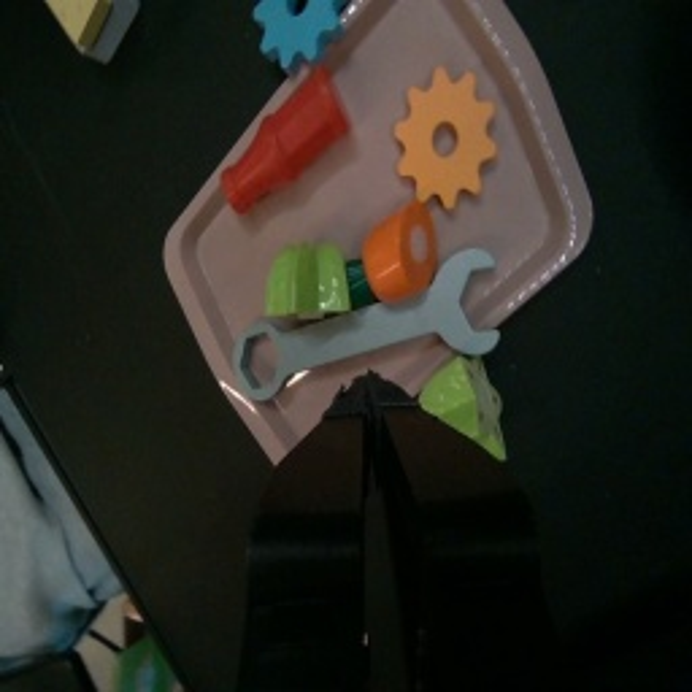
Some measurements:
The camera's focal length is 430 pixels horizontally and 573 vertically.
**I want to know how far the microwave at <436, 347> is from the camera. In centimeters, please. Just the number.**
no microwave in view

**Can you tell how far the pink tray at <555, 190> is from the camera? In centimeters, please. Just the number.**
21.2

**Find the blue wrench and give the pixel.**
<366, 331>

**Please report the distance between the lens and the point at <487, 301>. In centimeters, please. Just the number.**
23.3

**Distance from camera to the point at <101, 320>: does it exceed 10cm? (yes/no)**
yes

